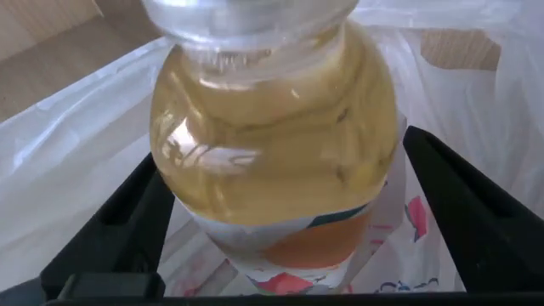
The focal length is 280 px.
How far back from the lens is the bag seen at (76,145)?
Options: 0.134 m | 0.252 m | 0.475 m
0.252 m

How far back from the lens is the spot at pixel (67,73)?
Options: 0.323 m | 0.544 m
0.323 m

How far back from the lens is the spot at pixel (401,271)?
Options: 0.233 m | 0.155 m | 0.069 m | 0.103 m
0.155 m

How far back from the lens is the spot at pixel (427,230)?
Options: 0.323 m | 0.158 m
0.158 m

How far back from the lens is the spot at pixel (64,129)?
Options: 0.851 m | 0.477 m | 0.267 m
0.267 m

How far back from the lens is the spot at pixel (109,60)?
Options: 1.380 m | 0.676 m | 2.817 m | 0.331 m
0.331 m

